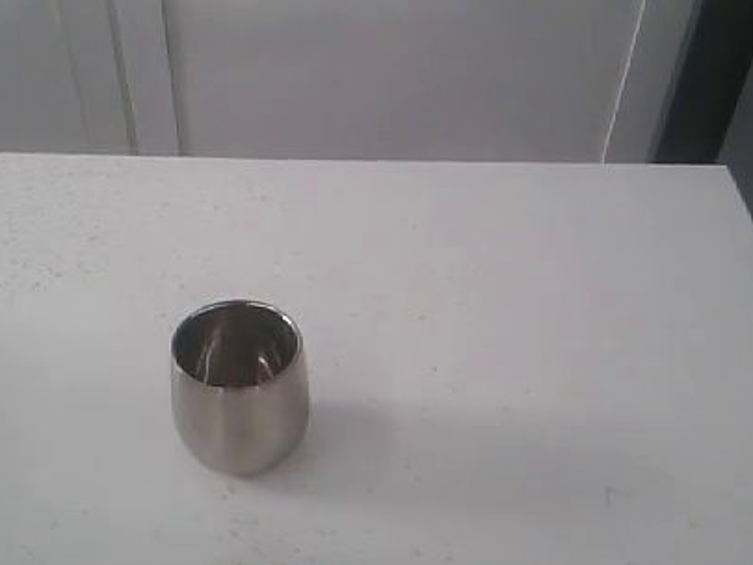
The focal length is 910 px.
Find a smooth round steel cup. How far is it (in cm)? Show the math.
Location: (240, 402)
Edge pixels: (240, 302), (240, 474)
Apparent size = 474 − 302 = 172 px
Actual size ≈ 9.2 cm
Distance = focal length × actual size ÷ apparent size = 910 × 9.2 ÷ 172 = 48.7 cm
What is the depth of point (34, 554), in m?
0.472
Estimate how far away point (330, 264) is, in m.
0.628
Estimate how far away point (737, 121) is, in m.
1.039
